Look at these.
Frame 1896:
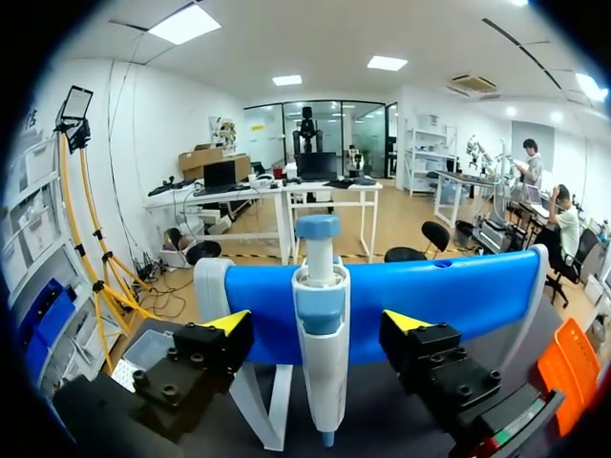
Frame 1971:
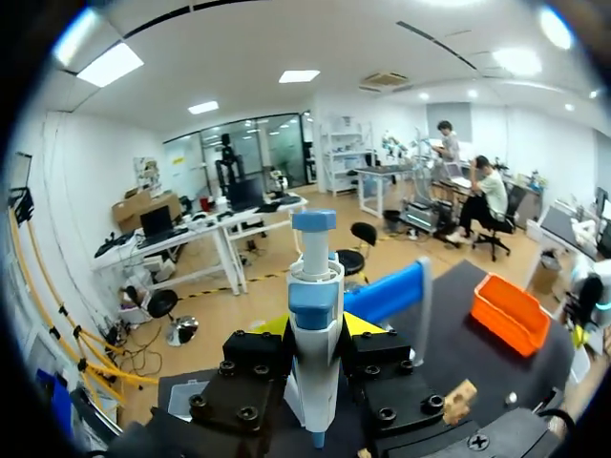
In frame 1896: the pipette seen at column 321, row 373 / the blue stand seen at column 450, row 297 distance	9 cm
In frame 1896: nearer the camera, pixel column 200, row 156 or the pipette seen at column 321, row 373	The pipette seen at column 321, row 373
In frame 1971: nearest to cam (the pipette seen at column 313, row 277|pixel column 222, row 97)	The pipette seen at column 313, row 277
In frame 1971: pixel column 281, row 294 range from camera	181 cm
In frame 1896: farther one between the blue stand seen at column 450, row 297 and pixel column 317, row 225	The blue stand seen at column 450, row 297
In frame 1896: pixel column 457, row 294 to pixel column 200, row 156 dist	323 cm
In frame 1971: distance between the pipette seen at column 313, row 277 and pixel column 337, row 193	478 cm
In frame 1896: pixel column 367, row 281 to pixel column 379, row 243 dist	221 cm
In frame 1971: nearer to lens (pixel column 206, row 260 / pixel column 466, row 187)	Pixel column 466, row 187
